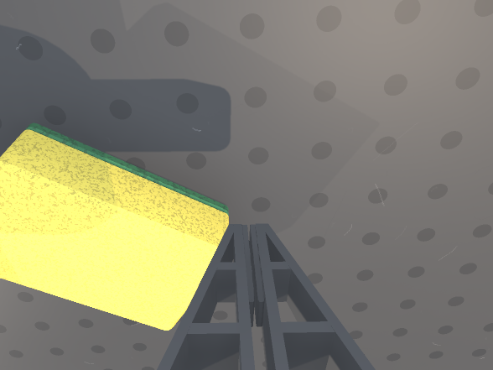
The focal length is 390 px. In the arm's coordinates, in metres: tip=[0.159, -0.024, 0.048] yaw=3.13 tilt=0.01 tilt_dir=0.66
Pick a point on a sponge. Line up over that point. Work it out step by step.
Sponge: at (95, 229)
Where the gripper would land: (240, 143)
Offset right in the image ≈ -0.069 m
Offset up in the image ≈ -0.024 m
Image right, in the arm's axes = (cos(yaw), sin(yaw)) = (cos(3.13), sin(3.13)) = (-1.000, 0.012)
Image up, in the arm's axes = (-sin(yaw), cos(yaw)) = (-0.012, -1.000)
Move = offset right · image right + offset up · image up = -0.069 · (-1.000, 0.012) + (-0.024) · (-0.012, -1.000) = (0.069, 0.023) m
New position = tip + move = (0.159, -0.024) + (0.069, 0.023) = (0.228, -0.001) m
Distance to move = √(0.069² + 0.023²) = 0.073 m
Lined up before moving (within 0.02 m)? 0.073 ≥ 0.02, so no
